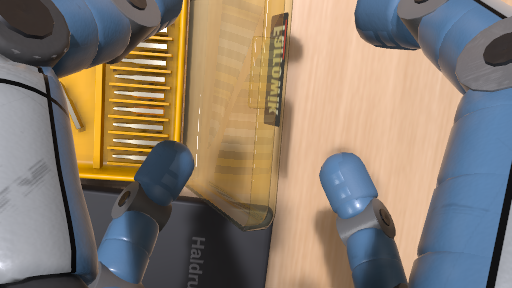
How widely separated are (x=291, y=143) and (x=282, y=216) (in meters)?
0.04

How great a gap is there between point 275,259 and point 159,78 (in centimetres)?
12.7

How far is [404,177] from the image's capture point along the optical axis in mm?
254

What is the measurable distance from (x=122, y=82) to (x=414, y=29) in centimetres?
19.1

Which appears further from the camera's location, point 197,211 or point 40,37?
point 197,211

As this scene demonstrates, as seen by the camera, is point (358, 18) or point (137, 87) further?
point (137, 87)

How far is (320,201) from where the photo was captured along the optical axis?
25.6cm

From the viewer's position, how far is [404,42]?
0.09 m

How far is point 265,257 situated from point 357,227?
12.5 centimetres

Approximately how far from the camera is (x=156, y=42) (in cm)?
23.7

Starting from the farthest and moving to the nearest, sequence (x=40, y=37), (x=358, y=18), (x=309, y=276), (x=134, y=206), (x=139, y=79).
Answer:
1. (x=309, y=276)
2. (x=139, y=79)
3. (x=134, y=206)
4. (x=358, y=18)
5. (x=40, y=37)

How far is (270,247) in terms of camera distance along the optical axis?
260 mm

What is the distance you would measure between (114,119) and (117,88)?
0.058 ft

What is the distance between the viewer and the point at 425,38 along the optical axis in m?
0.08

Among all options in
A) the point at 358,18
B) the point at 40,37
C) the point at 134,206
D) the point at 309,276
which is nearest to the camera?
the point at 40,37

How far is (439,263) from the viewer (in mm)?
49

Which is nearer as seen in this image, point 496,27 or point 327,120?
point 496,27

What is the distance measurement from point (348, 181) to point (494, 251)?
0.09 metres

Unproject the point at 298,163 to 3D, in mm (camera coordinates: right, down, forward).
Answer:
(25, 11, 253)

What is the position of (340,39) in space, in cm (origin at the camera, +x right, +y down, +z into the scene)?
(4.8, -5.9, 24.4)

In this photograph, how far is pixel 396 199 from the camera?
0.26 meters

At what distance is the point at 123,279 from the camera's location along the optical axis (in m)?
0.12

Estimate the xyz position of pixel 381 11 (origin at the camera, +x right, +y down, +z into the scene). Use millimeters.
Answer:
(27, -29, 94)
